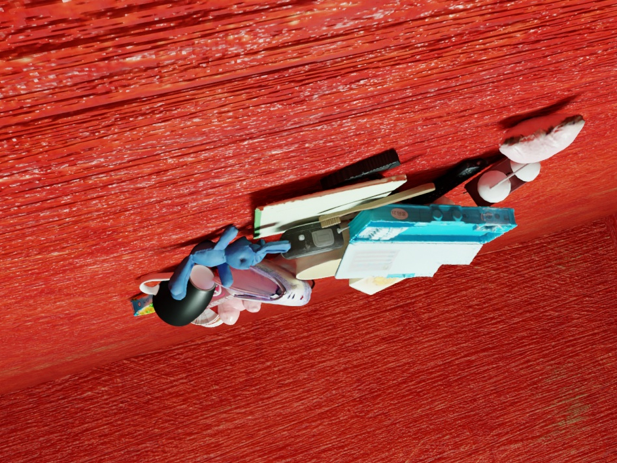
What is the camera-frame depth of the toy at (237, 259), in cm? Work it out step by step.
Edge pixels: (171, 295), (290, 245)
Actual span parallel to the image plane: about 18.1 cm
Span in pixels = sqrt((290 - 171)^2 + (295 - 245)^2) = 129 px
Focal length: about 600 px
Distance = focal length * actual span / span in pixels = 600 * 18.1 / 129 = 84.2 cm
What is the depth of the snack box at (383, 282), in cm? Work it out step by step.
Edge pixels: (358, 291), (454, 203)
Actual span parallel to the image plane: about 22.7 cm
Span in pixels = sqrt((454 - 358)^2 + (291 - 203)^2) = 130 px
Distance = focal length * actual span / span in pixels = 600 * 22.7 / 130 = 104.8 cm
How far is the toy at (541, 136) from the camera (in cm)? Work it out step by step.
Edge pixels: (499, 151), (584, 122)
Actual span parallel to the image plane: about 10.9 cm
Span in pixels = sqrt((584 - 499)^2 + (151 - 122)^2) = 90 px
Distance = focal length * actual span / span in pixels = 600 * 10.9 / 90 = 72.7 cm
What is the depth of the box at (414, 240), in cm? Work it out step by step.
Edge pixels: (348, 229), (516, 225)
Actual span parallel to the image plane: about 25.1 cm
Span in pixels = sqrt((516 - 348)^2 + (229 - 225)^2) = 168 px
Distance = focal length * actual span / span in pixels = 600 * 25.1 / 168 = 89.6 cm
